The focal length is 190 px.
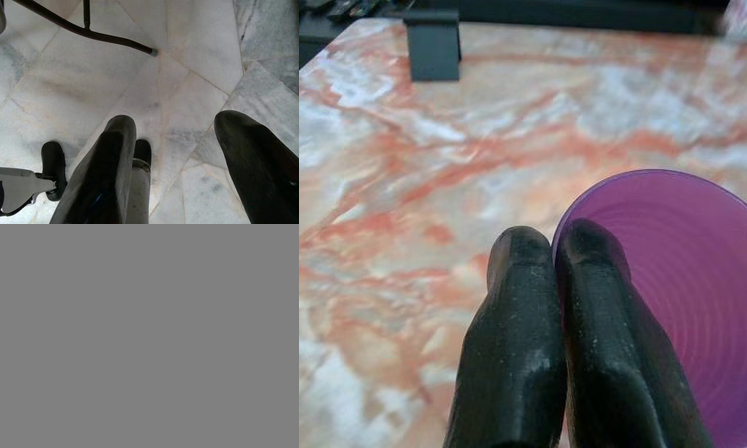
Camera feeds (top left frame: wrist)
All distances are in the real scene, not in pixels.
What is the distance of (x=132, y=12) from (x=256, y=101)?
0.553 metres

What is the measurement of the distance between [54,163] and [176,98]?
46.2 centimetres

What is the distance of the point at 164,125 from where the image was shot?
25.87 inches

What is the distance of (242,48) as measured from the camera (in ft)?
2.238

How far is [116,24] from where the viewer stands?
0.678 meters

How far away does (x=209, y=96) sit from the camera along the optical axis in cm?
66.5

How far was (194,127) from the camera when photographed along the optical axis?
65.6 cm

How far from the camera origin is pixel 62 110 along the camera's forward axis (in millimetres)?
663

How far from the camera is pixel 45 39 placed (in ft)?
2.224

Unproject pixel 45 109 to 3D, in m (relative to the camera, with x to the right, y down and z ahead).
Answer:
(-0.369, -0.004, 0.663)

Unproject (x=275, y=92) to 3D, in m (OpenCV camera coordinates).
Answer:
(0.450, -0.064, 0.672)

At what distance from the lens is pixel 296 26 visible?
69.1 cm

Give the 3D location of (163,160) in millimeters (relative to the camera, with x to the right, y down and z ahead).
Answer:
(47, 172, 650)

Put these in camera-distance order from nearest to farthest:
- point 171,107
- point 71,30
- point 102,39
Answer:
1. point 71,30
2. point 102,39
3. point 171,107

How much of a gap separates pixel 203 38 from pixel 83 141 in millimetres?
564

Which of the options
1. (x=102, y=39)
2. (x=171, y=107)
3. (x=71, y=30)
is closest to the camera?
(x=71, y=30)

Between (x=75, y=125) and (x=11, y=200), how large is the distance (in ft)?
0.982

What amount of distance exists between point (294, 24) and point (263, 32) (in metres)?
0.121

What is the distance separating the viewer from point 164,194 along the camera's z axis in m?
0.644

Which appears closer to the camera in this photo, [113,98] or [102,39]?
[102,39]

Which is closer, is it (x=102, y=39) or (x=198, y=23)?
(x=102, y=39)

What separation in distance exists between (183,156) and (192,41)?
0.415 m
